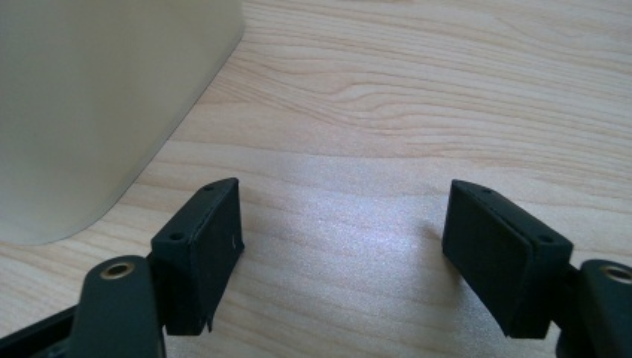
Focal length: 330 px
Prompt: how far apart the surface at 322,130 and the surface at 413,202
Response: About 4.4 cm.

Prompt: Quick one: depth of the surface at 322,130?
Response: About 12.9 cm.

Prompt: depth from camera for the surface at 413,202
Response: About 11.3 cm.

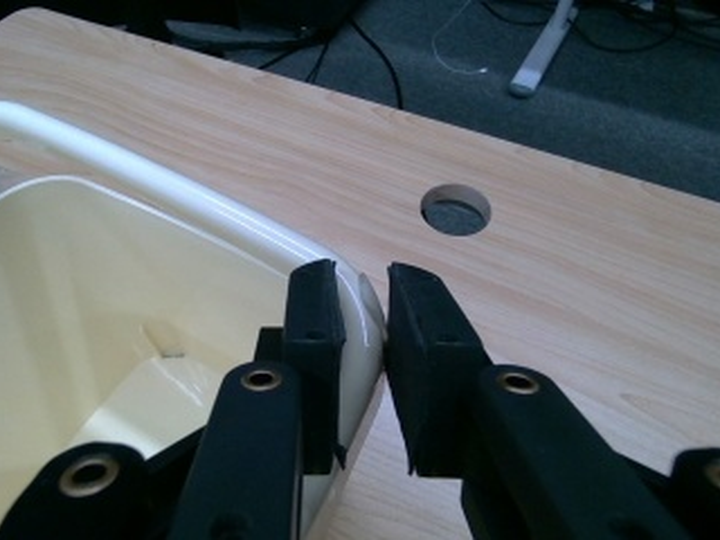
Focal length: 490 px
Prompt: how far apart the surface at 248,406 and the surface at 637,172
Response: About 143.1 cm.

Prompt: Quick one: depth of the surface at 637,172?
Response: About 127.9 cm.

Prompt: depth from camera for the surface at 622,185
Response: About 37.4 cm.

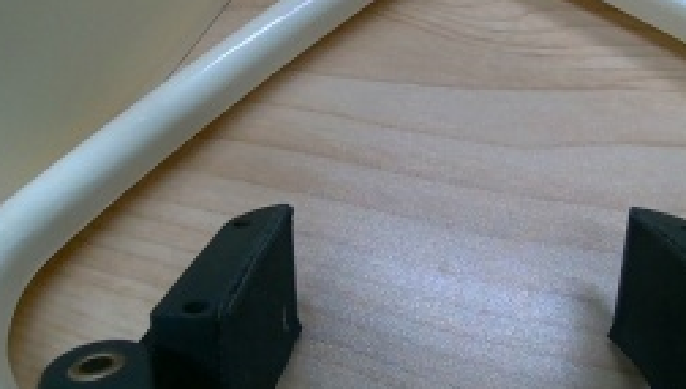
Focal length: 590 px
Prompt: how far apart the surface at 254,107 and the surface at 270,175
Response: About 1.9 cm.

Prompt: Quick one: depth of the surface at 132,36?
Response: About 12.9 cm.

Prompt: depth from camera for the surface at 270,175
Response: About 12.6 cm.

